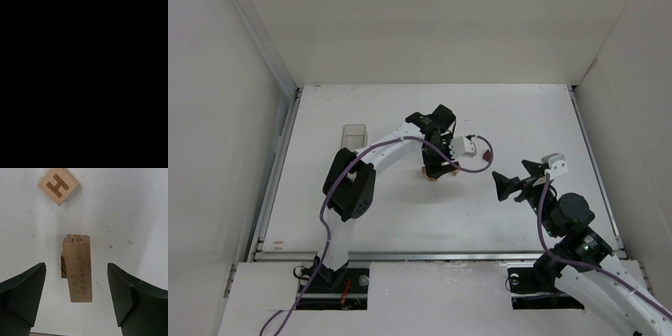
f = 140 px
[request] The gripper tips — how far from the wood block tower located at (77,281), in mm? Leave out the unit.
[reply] 16
